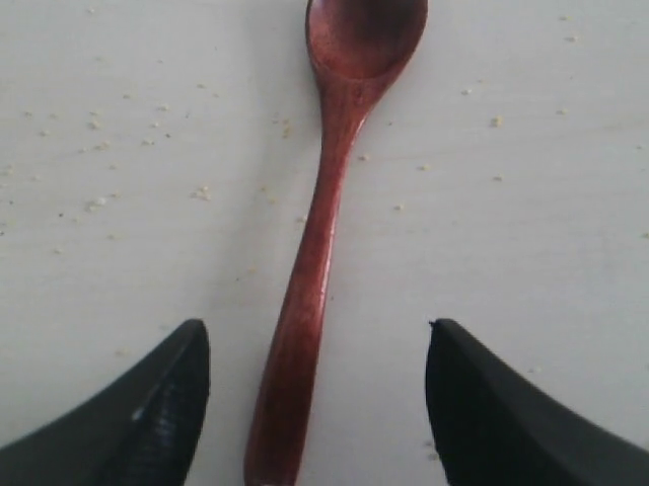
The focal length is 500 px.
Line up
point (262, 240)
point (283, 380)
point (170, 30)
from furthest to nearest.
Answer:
point (170, 30), point (262, 240), point (283, 380)

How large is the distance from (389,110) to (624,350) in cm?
10.9

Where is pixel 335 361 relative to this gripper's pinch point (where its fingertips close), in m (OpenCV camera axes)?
(0.004, 0.011, 0.033)

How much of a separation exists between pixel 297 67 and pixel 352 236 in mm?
70

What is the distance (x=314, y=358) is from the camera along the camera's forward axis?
0.143 meters

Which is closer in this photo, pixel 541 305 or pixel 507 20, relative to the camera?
pixel 541 305

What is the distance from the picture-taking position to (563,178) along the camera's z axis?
173mm

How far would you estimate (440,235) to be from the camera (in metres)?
0.166

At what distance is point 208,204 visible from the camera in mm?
170

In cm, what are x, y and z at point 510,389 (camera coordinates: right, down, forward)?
(3.2, 2.9, 8.6)

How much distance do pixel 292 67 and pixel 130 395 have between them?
5.48 inches

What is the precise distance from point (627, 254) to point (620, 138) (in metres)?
0.043

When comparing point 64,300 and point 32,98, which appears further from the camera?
point 32,98

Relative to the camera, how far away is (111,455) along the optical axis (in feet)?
0.214

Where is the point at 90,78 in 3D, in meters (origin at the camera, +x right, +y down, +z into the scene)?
(-0.086, -0.053, 0.186)

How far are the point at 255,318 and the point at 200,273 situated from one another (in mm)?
23

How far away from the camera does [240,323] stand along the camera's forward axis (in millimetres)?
156

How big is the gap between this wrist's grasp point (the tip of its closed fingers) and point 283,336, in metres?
0.026

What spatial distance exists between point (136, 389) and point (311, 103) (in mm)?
126

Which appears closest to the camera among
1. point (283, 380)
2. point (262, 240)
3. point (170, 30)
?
point (283, 380)

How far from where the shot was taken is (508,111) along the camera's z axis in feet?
0.597

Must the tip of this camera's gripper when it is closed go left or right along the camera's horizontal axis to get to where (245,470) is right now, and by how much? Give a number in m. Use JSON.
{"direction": "left", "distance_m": 0.020}

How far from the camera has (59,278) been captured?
16.1 centimetres

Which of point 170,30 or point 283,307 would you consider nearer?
point 283,307

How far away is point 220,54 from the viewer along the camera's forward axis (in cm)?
19.0

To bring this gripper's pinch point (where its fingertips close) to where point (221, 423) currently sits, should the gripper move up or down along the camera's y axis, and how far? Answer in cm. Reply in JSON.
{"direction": "down", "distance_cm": 2.7}

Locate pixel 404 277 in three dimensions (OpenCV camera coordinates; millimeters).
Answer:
(26, 18, 161)
